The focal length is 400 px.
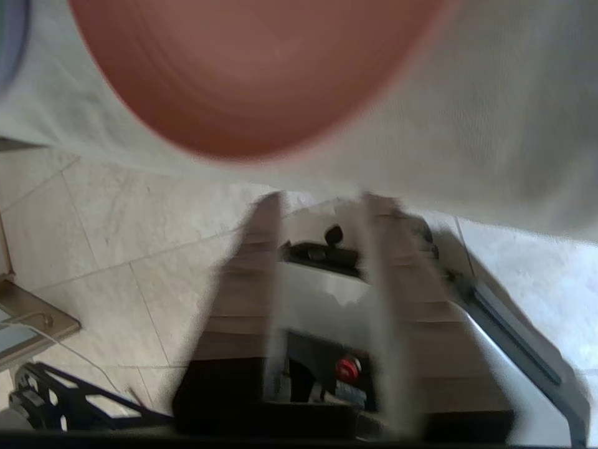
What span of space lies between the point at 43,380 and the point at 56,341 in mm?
1009

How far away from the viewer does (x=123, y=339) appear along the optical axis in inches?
49.19

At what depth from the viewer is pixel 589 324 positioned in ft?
1.759

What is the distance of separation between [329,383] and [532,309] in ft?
1.017

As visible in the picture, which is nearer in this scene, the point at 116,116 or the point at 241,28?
the point at 241,28

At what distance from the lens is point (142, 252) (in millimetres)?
1066

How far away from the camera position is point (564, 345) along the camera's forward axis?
559 mm

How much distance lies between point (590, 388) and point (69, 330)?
1457mm

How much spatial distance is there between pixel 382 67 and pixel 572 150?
61mm

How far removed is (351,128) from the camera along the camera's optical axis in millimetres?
141

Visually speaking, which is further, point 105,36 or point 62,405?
point 62,405

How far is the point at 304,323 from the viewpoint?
50.2cm

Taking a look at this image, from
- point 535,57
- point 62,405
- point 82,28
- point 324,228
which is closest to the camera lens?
point 535,57

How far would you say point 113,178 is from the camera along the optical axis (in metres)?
1.052

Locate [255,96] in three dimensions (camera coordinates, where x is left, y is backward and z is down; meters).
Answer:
(0.019, -0.169, -0.054)

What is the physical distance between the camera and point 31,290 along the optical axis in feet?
5.120

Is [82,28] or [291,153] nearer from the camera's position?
[291,153]

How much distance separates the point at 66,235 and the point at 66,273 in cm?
15.4

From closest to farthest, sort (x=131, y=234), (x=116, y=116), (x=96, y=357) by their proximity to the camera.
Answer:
(x=116, y=116) → (x=131, y=234) → (x=96, y=357)

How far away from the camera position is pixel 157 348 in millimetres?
1149

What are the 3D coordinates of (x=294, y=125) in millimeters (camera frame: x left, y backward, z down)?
(2, -156, -38)

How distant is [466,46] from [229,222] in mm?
775

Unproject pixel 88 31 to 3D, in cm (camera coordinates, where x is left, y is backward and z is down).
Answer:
(9.9, -18.7, -9.1)
